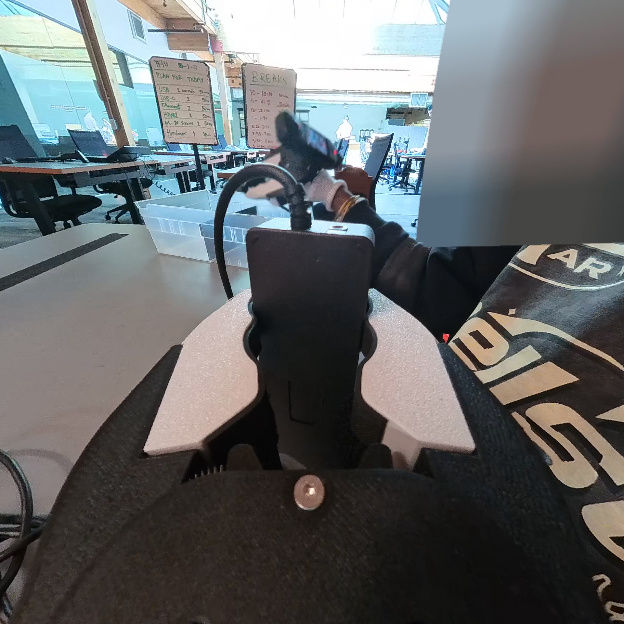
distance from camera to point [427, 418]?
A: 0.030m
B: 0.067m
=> B: 0.067m
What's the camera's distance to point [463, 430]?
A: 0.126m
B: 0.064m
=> B: 0.064m
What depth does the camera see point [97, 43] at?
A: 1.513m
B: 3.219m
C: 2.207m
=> B: 3.219m
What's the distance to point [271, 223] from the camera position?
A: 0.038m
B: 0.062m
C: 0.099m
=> C: 0.099m
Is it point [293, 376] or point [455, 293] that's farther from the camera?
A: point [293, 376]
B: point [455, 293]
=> B: point [455, 293]
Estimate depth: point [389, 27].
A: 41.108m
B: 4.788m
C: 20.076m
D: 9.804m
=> B: 4.788m
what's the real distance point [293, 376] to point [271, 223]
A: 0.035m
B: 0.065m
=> B: 0.065m
